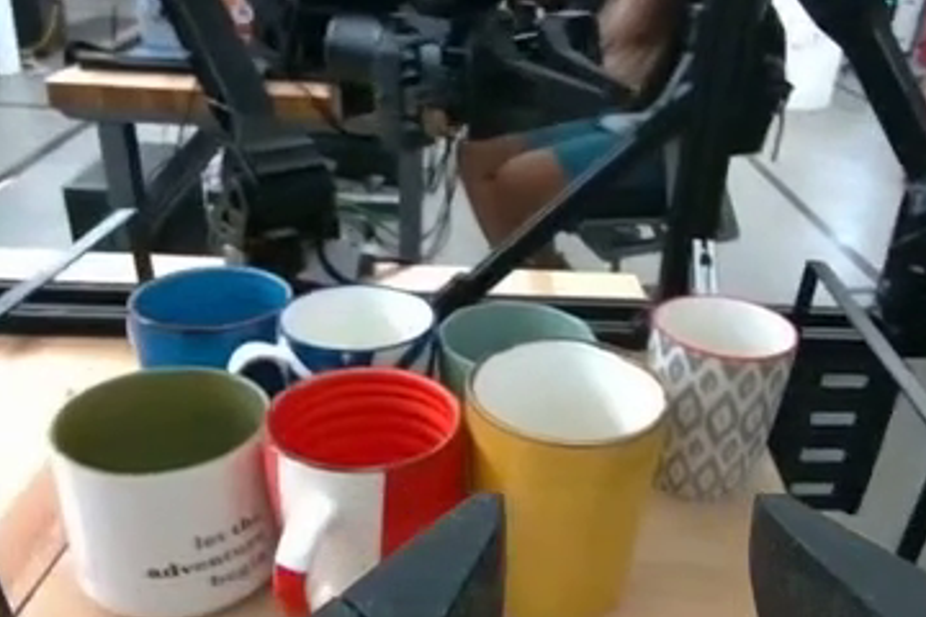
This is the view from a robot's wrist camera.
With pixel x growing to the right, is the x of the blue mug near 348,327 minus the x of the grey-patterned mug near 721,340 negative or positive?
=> Negative
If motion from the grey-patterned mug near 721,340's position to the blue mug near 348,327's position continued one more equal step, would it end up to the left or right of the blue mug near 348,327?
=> Left
